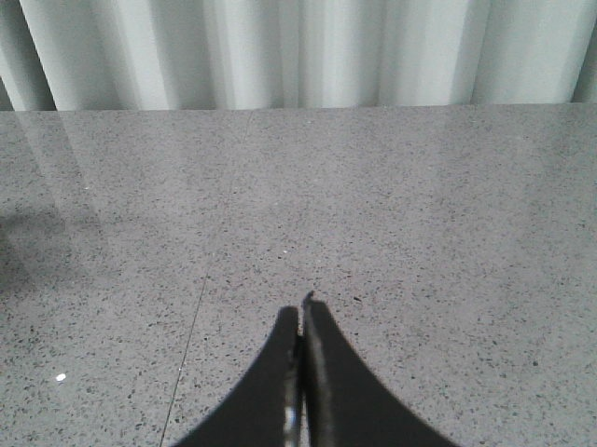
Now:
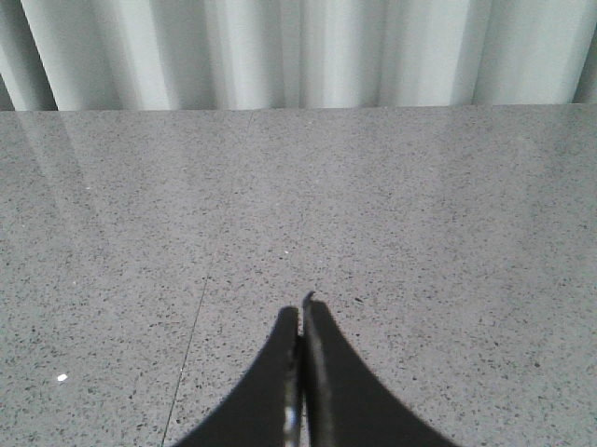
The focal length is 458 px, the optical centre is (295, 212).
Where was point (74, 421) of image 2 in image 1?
[72, 421]
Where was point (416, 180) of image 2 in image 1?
[415, 179]
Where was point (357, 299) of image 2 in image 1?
[356, 298]
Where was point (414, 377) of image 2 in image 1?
[413, 376]
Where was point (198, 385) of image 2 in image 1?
[196, 384]
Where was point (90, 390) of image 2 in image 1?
[88, 390]
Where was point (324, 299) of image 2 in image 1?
[323, 298]
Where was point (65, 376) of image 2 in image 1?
[64, 376]
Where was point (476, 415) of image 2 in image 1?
[474, 414]
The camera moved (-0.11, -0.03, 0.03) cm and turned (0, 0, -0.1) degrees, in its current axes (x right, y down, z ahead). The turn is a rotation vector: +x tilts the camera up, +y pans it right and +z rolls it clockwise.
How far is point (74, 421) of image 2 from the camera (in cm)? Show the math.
Match in image 1: (72, 421)
Lens distortion: small
With the camera's turn undone = (72, 421) rotated by (0, 0, 0.1) degrees = (72, 421)
Disparity in x = 72 − 74 = -2 px, too small to triangulate
Estimated depth ≈ 28.5 cm
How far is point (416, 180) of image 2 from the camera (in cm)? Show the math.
Match in image 1: (415, 179)
Lens distortion: small
With the camera's turn undone = (415, 179) rotated by (0, 0, 0.1) degrees = (415, 179)
Disparity in x = 415 − 416 = -1 px, too small to triangulate
Estimated depth ≈ 49.2 cm
